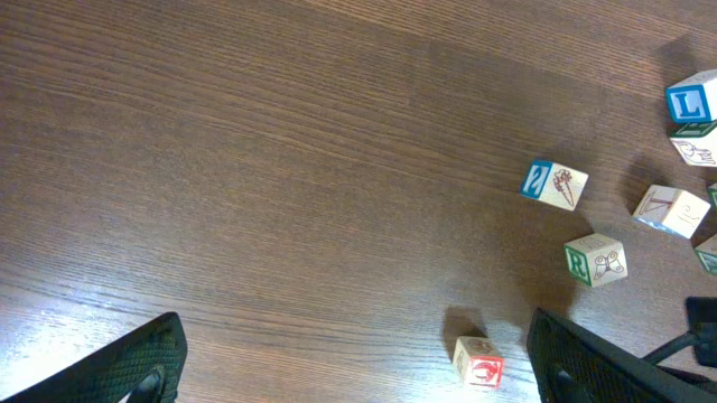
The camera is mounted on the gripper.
how far left-right is the butterfly block seen at (594, 252) relative to the hand
[millimetres] Roughly is fine.
=> Maybe 185 millimetres right.
Tell me the sideways offset of the numbered block seen at (553, 185) relative to the end effector. [millimetres] Roughly is fine.
=> Roughly 146 millimetres right for the numbered block seen at (553, 185).
How far ahead of the fingertips is the butterfly block seen at (594, 252), measured along the gripper's pointing direction in millimetres? Roughly is fine.
=> 167 millimetres along the approach axis.
Along the approach direction, how far is the numbered block seen at (553, 185) past the fingertips in millimetres? Roughly is fine.
=> Roughly 179 millimetres.
